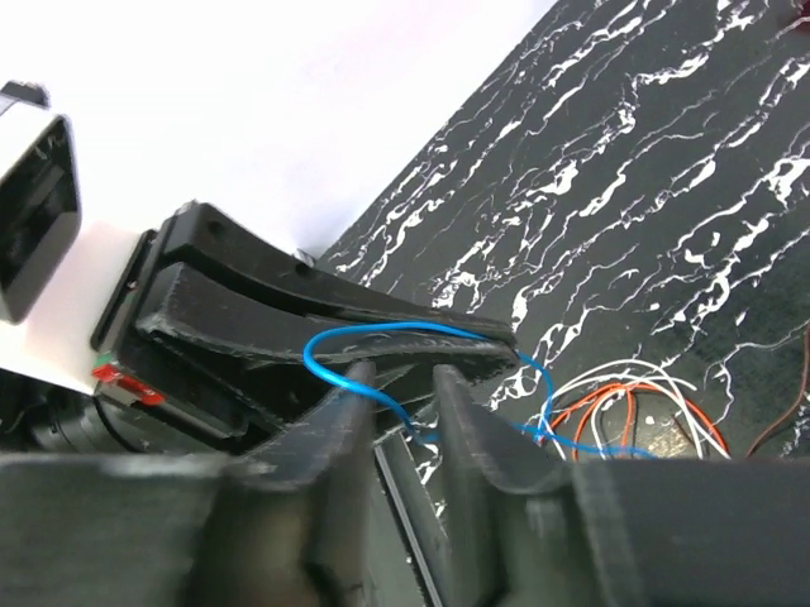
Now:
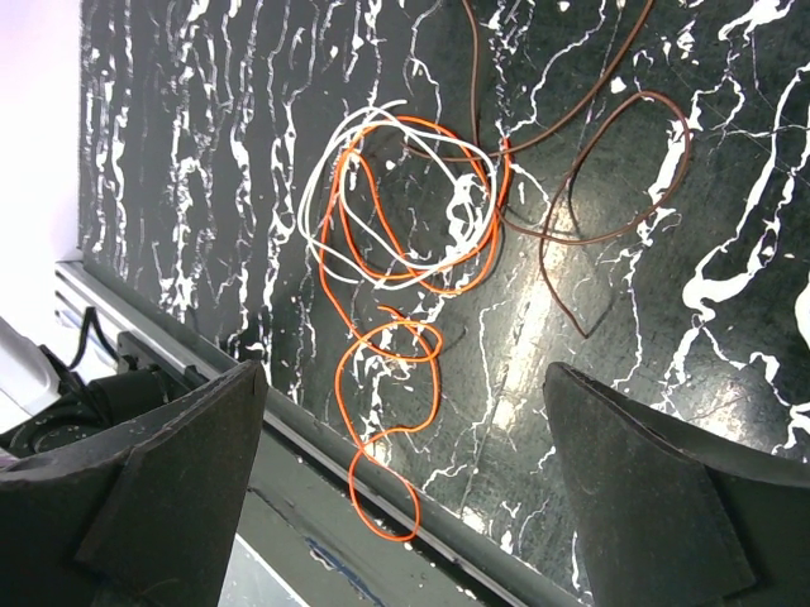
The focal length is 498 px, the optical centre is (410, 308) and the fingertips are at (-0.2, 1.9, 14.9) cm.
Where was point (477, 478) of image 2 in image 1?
out of view
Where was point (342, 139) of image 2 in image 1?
[618, 371]
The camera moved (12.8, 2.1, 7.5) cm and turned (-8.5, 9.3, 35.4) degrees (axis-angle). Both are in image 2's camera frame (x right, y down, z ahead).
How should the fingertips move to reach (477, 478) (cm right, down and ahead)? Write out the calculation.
Match in image 1: out of view, so can't triangulate
Depth ≈ 29.7 cm
Right of the camera = (x - centre x) × depth / focal length = (477 - 410) × 29.7 / 498 = 4.0 cm
Down from the camera = (y - centre y) × depth / focal length = (478 - 308) × 29.7 / 498 = 10.1 cm
Offset = (right, down, depth) - fingertips = (4.0, 10.1, 29.7) - (-0.2, 1.9, 14.9) = (4.2, 8.2, 14.8) cm
Would the fingertips close on that exact spot? no
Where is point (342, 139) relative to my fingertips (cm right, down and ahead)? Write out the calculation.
Match in image 1: (618, 371)
Lens distortion: small
Corrected for the turn = (618, 371) rotated by (8.5, -9.3, -35.4) degrees = (511, 197)
Shift in x = 511 - 342 = 169 px
Pixels from centre = 511 - 410 = 101 px
Depth = (focal length × move right - pixels from centre × move ahead) / shift = (498 × 12.8 - 101 × 7.5) / 169 = (6374.4 - 757.5) / 169 = 5616.9 / 169 = 33.2 cm
Right of the camera = (x - centre x) × depth / focal length = (342 - 410) × 33.2 / 498 = -4.5 cm
Down from the camera = (y - centre y) × depth / focal length = (139 - 308) × 33.2 / 498 = -11.3 cm
Offset = (right, down, depth) - fingertips = (-4.5, -11.3, 33.2) - (-0.2, 1.9, 14.9) = (-4.3, -13.2, 18.3) cm
Would the fingertips close on that exact spot? no
